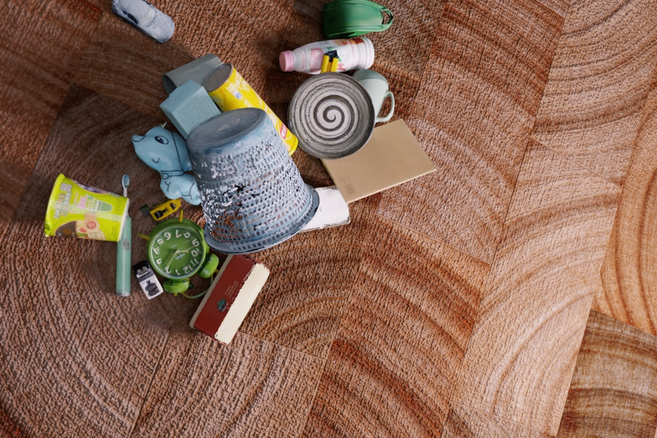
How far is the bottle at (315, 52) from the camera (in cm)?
122.1
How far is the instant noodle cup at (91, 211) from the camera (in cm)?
101.8
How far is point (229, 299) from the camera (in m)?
1.077
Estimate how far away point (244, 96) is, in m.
1.080
